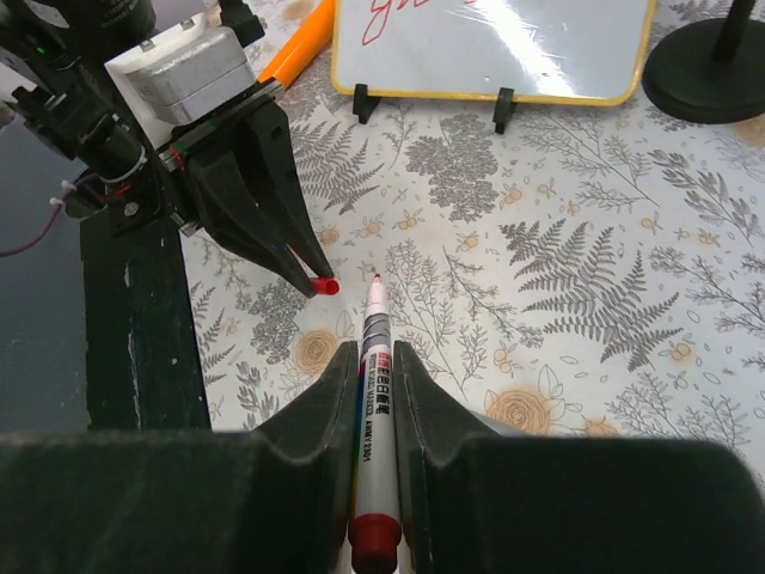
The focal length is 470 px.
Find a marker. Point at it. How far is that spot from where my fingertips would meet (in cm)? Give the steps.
Where the fingertips would meet: at (378, 352), depth ~ 14.9 cm
Marker: at (304, 47), depth ~ 55.9 cm
Ahead = object depth - fingertip depth = 55.9 - 14.9 = 41.0 cm
Right of the fingertips ~ -9.3 cm
Down from the fingertips ~ -31.3 cm
Total distance = sqrt(ahead**2 + right**2 + down**2) = sqrt(41.0**2 + (-9.3)**2 + (-31.3)**2) = 52.4 cm
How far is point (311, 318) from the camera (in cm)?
42.0
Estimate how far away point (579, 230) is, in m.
0.39
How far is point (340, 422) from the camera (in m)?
0.09
